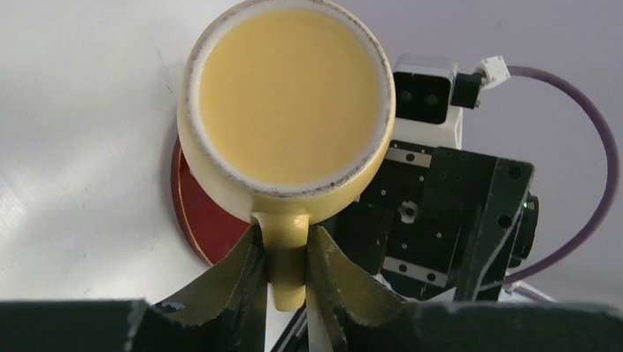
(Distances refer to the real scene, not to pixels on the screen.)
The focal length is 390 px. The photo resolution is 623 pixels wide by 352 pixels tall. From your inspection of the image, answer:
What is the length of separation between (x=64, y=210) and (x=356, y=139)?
373 millimetres

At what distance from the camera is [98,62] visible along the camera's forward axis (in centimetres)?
40.8

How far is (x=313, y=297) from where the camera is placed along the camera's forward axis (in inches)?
4.12

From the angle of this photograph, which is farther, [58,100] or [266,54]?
[58,100]

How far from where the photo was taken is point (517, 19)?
576mm

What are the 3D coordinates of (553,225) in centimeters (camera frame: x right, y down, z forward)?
(43.3, 8.9, 70.0)

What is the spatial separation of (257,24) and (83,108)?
1.225ft

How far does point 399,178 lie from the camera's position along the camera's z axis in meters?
0.281

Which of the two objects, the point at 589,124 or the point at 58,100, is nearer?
the point at 58,100

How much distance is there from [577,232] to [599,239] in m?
0.033

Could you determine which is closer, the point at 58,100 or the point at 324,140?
the point at 324,140

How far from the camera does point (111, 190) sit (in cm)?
40.4

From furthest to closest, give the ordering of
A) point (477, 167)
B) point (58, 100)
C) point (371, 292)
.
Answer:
point (58, 100) > point (477, 167) > point (371, 292)

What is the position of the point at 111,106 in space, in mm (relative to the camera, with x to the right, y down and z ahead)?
(-221, -77, 416)

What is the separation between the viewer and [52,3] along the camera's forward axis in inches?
14.71

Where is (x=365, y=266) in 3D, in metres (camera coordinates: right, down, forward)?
(0.039, 0.065, 0.276)

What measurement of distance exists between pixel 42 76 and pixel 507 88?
635mm

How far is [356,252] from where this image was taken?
278mm

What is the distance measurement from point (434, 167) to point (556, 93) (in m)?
0.456

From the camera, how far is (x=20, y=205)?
332 mm

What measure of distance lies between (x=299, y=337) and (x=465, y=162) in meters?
0.507

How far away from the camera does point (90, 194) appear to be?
0.385 metres

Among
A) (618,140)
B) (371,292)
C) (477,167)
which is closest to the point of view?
(371,292)
